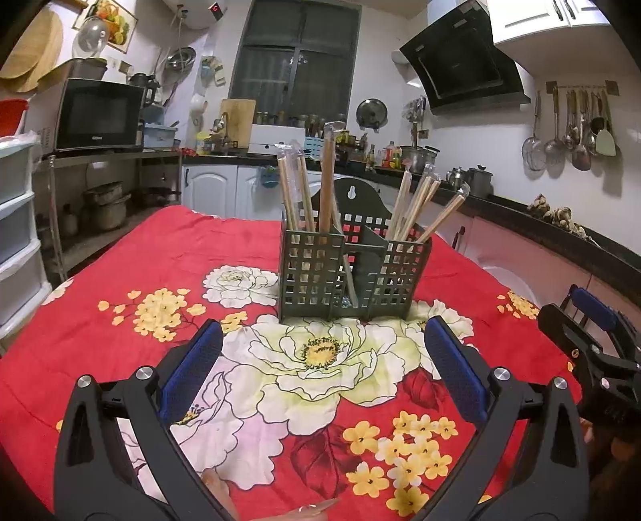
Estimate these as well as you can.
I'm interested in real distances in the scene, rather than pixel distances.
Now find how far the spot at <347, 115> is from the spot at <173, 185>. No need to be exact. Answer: That's roughly 162 centimetres.
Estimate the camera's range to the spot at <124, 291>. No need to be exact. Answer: Its depth is about 25 centimetres.
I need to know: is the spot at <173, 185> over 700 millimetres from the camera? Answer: yes
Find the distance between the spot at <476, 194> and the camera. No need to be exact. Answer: Depth: 105 centimetres.
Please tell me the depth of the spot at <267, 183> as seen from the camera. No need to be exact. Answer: Roughly 157 centimetres from the viewpoint.
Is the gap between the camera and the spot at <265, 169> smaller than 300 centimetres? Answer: yes
